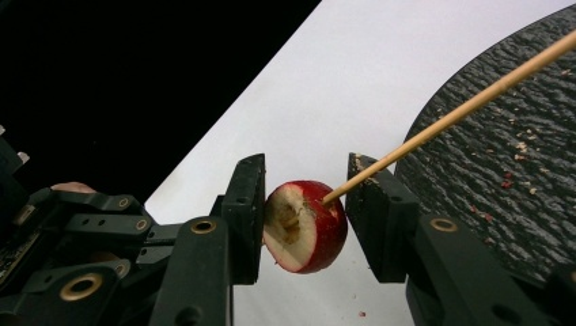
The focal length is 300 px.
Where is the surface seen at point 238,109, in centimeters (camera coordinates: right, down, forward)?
(-7.1, -8.0, 43.4)

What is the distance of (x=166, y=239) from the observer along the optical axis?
0.450 feet

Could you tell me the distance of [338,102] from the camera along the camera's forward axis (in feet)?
0.937

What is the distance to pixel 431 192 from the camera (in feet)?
0.519

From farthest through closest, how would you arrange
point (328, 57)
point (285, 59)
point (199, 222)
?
1. point (285, 59)
2. point (328, 57)
3. point (199, 222)

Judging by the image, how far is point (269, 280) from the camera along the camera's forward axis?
22.0 centimetres

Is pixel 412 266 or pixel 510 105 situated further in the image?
pixel 510 105

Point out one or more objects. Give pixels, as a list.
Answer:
- wooden skewer [454,118]

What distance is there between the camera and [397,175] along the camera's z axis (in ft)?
0.557

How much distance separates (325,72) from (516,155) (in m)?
0.223

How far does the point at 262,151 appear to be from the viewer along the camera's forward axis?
0.326 m

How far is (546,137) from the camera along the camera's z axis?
14.3 cm

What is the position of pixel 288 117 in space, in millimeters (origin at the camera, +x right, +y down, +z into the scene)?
(2, -52, 330)

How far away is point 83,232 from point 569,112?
24.7 cm

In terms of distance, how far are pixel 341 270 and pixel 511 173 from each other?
0.108m

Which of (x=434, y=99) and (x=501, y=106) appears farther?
(x=434, y=99)

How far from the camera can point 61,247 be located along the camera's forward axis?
14.8 cm

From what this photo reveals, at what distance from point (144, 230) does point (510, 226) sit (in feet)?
0.561
